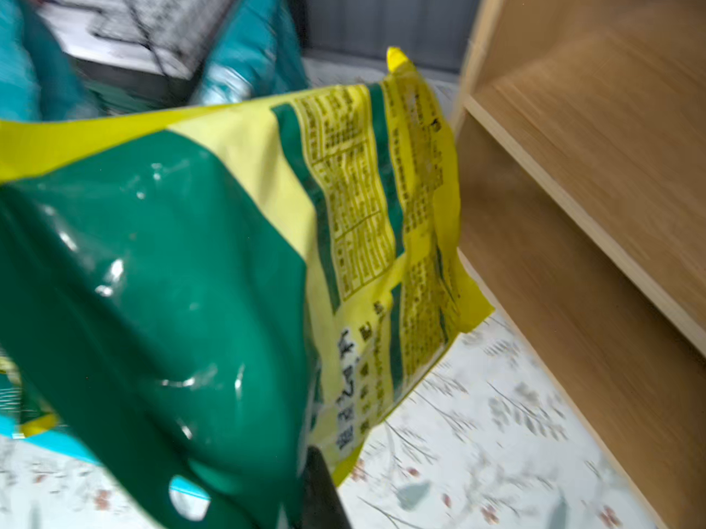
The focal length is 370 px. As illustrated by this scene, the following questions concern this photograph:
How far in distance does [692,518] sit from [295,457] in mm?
381

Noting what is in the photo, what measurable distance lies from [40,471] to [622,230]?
0.529 m

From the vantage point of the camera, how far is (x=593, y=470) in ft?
1.150

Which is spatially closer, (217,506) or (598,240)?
(217,506)

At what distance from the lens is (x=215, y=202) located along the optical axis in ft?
0.209

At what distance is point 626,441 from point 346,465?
32.0 cm

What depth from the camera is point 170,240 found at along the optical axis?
59 mm

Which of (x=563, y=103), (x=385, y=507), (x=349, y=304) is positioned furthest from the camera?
(x=385, y=507)

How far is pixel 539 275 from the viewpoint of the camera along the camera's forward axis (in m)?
0.389

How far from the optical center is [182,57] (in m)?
0.325

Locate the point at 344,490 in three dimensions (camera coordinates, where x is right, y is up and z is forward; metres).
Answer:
(-0.011, -0.189, 0.337)

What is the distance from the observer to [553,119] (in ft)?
0.884

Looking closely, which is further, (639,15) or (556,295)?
(556,295)

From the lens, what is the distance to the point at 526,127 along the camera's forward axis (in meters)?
0.267

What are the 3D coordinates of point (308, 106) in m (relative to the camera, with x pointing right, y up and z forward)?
(-0.011, 0.035, 0.087)

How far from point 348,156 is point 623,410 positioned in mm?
357

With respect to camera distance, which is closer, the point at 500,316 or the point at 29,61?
the point at 29,61

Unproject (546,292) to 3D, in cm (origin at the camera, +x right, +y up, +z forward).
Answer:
(17.3, -2.3, 38.4)

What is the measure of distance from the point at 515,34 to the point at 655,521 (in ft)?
1.149

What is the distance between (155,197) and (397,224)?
0.080 metres

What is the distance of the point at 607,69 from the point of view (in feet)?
0.930

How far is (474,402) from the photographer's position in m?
0.367

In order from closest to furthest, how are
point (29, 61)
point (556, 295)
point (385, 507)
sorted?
1. point (29, 61)
2. point (385, 507)
3. point (556, 295)
